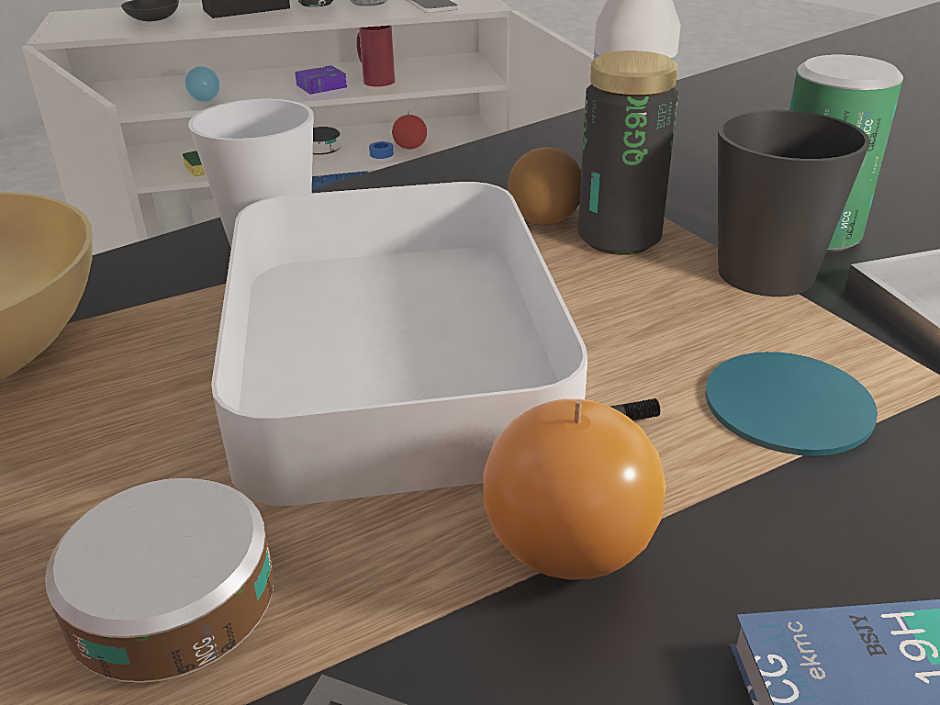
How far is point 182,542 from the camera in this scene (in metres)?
0.355

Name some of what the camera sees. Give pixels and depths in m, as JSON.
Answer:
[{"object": "jar", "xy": [627, 151], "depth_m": 0.580}, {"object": "can", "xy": [161, 579], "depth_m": 0.339}]

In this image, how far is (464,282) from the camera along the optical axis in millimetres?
594

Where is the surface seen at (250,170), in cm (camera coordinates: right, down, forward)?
(-14.6, -12.1, 58.8)

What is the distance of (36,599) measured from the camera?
0.377m

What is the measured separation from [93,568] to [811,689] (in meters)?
0.271

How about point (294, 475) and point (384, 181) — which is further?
point (384, 181)

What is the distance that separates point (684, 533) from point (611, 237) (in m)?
0.268

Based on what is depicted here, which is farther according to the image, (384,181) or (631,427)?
(384,181)

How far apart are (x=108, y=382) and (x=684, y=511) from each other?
32.7cm

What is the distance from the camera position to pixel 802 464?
0.441 m

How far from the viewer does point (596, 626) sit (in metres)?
0.361

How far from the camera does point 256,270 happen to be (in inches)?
23.72

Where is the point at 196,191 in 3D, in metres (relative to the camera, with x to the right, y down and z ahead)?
(-0.635, -0.375, 2.061)

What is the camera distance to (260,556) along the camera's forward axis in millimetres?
354

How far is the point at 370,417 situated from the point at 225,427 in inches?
2.69

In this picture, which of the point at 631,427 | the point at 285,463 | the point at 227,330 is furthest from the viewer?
the point at 227,330

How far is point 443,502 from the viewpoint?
422 millimetres
